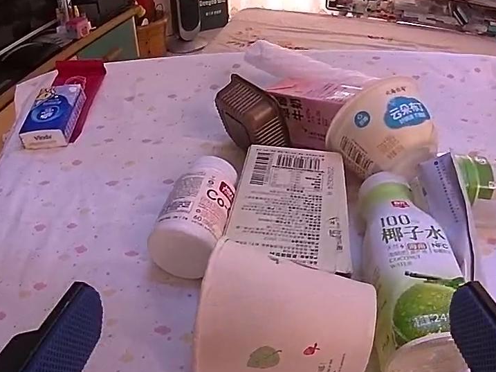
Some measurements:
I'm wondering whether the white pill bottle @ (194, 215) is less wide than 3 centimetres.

No

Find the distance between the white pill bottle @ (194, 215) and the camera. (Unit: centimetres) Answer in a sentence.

The range from the camera to the white pill bottle @ (194, 215) is 25.9 centimetres.

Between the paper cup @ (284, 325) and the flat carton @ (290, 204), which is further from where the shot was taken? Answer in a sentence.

Of the flat carton @ (290, 204) and the paper cup @ (284, 325), the camera is farther from the flat carton.

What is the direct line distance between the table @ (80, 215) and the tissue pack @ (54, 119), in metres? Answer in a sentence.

The actual distance between the table @ (80, 215) and the tissue pack @ (54, 119) is close to 0.128 metres.

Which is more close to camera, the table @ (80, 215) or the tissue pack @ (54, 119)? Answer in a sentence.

Of the two, the table @ (80, 215) and the tissue pack @ (54, 119), the one nearest the camera is the table.

